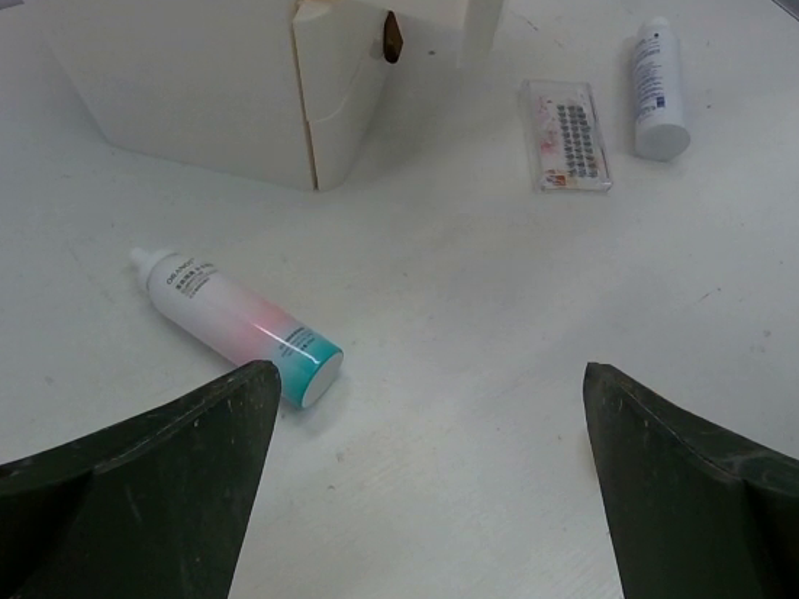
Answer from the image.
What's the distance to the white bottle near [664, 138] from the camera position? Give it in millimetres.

475

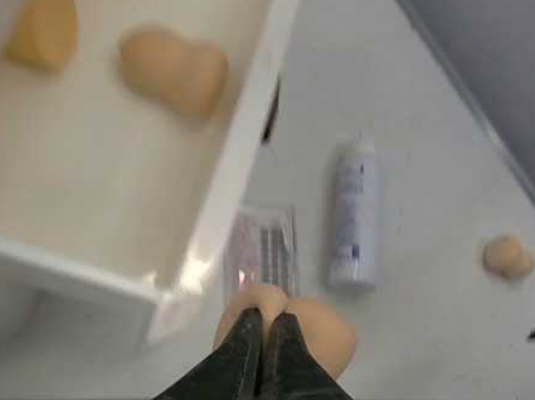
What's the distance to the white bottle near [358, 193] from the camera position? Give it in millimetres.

463

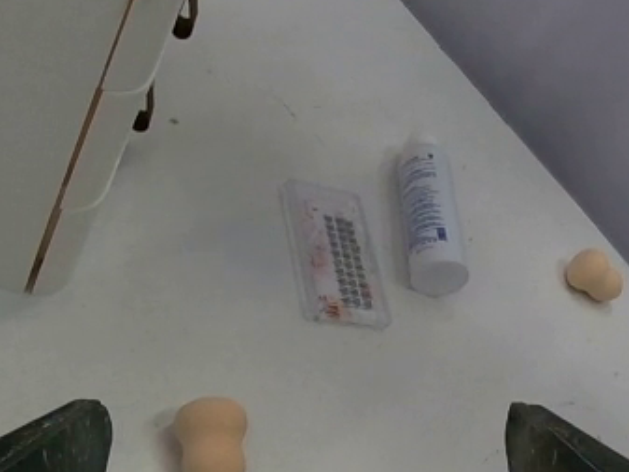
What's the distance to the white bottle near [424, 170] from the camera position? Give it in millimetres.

585

